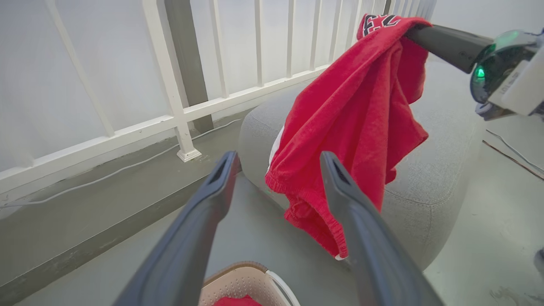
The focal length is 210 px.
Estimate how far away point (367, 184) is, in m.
0.201
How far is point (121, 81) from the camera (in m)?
0.767
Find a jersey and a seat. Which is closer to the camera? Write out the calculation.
Jersey: at (352, 111), depth ≈ 20.5 cm
Seat: at (437, 144), depth ≈ 42.7 cm
Compare the depths: 20.5 < 42.7
Answer: jersey
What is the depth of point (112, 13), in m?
0.666
